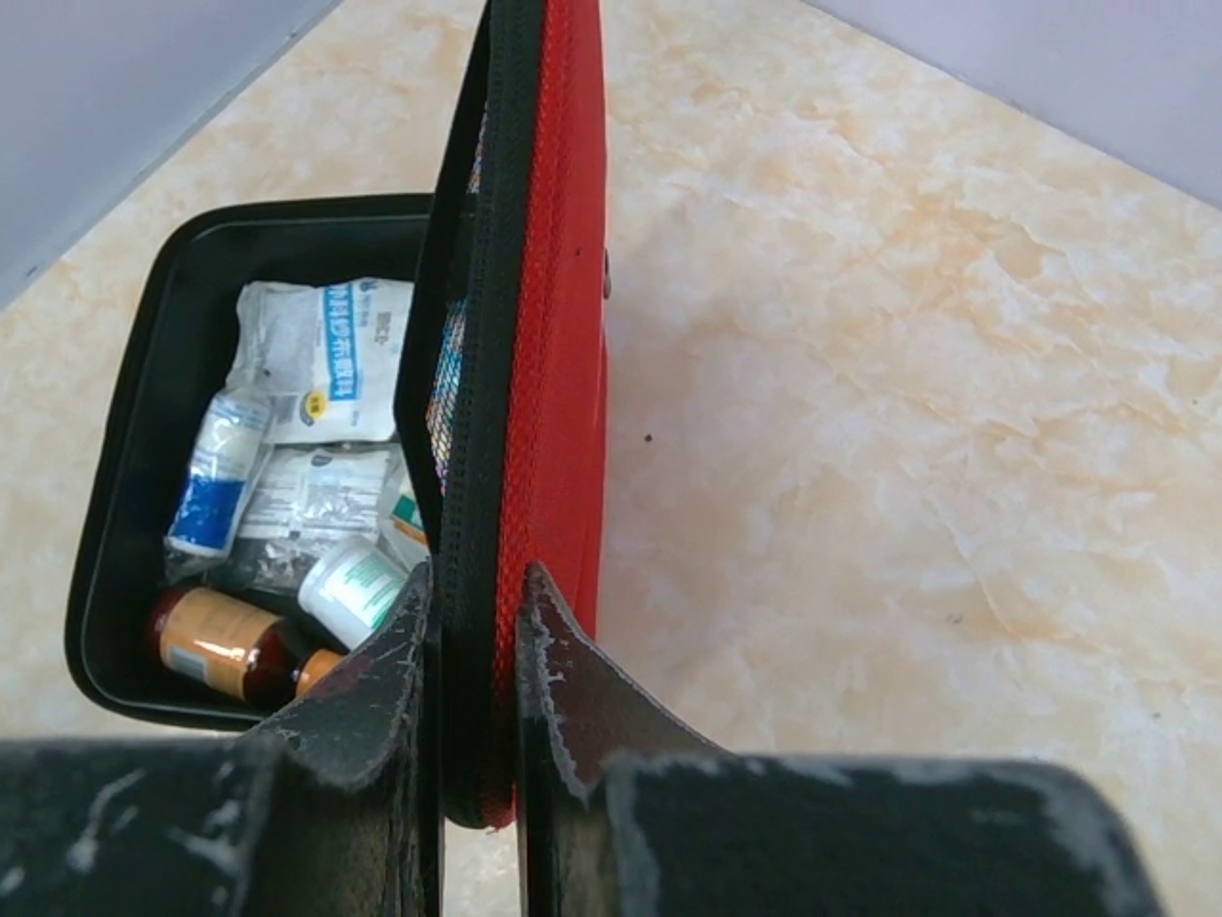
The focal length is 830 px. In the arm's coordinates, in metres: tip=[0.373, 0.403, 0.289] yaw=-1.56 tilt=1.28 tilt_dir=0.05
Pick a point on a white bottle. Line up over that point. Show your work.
White bottle: at (354, 583)
Where the gripper would land: (486, 578)
Gap right in the image ~ -0.099 m
Gap up in the image ~ 0.060 m
Image right, in the arm's axes = (cos(yaw), sin(yaw)) = (cos(-1.56), sin(-1.56)) = (0.011, -1.000)
Image up, in the arm's axes = (-sin(yaw), cos(yaw)) = (1.000, 0.011)
Move = gap right * image right + gap up * image up = -0.099 * (0.011, -1.000) + 0.060 * (1.000, 0.011) = (0.059, 0.100) m
Target = tip + move = (0.373, 0.403) + (0.059, 0.100) = (0.432, 0.503) m
Length of the move = sqrt(0.059**2 + 0.100**2) = 0.116 m
Lined up to begin with (within 0.02 m)? 0.116 >= 0.02, so no
